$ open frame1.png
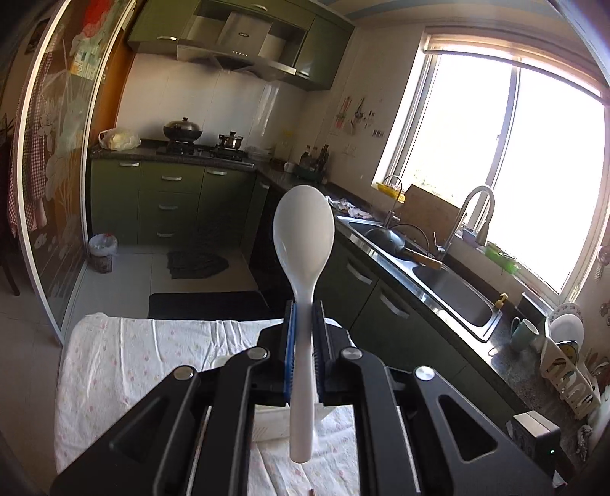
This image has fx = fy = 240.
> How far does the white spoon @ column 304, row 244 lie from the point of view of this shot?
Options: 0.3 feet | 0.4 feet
0.4 feet
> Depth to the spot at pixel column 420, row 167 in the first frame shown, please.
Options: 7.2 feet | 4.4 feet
4.4 feet
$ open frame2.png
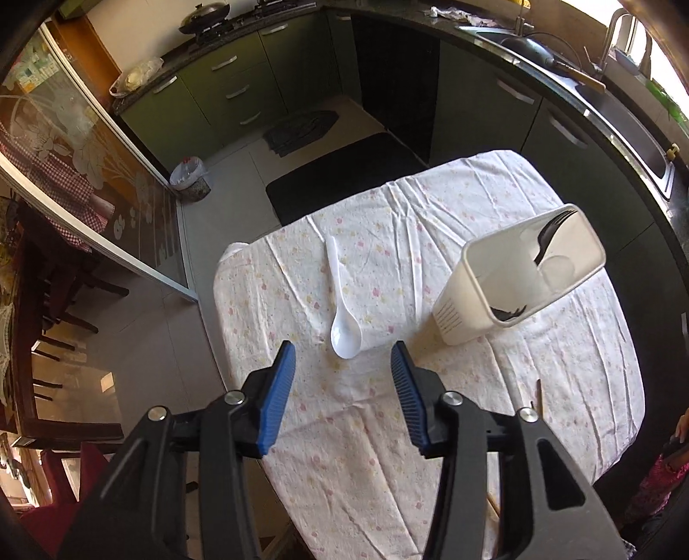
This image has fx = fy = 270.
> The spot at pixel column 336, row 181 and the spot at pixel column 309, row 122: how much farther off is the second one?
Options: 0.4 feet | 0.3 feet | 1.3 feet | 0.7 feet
0.7 feet
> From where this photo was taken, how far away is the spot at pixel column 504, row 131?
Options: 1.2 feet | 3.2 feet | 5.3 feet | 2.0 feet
2.0 feet
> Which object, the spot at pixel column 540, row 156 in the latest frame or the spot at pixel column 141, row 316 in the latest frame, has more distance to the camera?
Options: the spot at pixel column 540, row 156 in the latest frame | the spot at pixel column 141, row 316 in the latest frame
the spot at pixel column 141, row 316 in the latest frame
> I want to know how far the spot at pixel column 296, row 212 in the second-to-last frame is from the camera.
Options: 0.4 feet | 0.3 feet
0.4 feet
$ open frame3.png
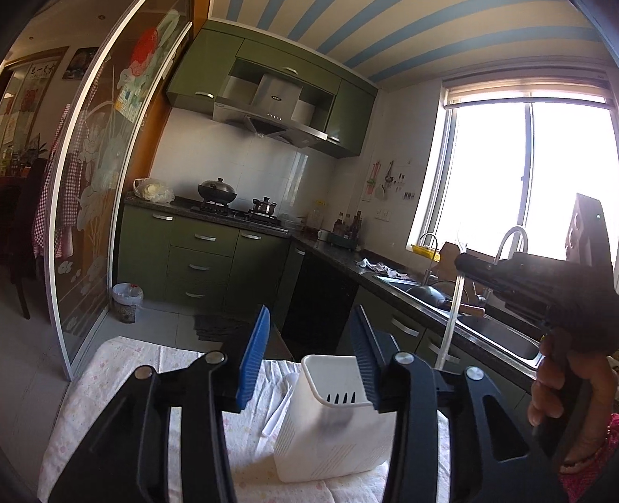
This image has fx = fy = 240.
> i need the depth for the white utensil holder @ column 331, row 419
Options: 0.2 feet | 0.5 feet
0.5 feet
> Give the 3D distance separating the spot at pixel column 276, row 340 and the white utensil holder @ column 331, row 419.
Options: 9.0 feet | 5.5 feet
5.5 feet
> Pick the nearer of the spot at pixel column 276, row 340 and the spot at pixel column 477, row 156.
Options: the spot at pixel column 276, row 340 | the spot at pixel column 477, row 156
the spot at pixel column 477, row 156
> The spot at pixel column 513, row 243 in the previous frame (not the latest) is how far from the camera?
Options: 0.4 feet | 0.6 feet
0.6 feet
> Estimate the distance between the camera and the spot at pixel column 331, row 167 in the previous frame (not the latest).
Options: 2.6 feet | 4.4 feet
4.4 feet
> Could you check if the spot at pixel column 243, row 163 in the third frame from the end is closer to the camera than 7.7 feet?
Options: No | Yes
Yes
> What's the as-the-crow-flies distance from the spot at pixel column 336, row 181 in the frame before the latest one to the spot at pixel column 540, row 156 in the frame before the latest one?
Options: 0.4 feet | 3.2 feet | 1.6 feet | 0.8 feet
3.2 feet
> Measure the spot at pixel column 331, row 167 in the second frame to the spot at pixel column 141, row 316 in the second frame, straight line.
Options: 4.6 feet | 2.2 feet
4.6 feet
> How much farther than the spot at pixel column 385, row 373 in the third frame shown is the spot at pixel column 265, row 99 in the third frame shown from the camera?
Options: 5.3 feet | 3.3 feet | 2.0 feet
5.3 feet
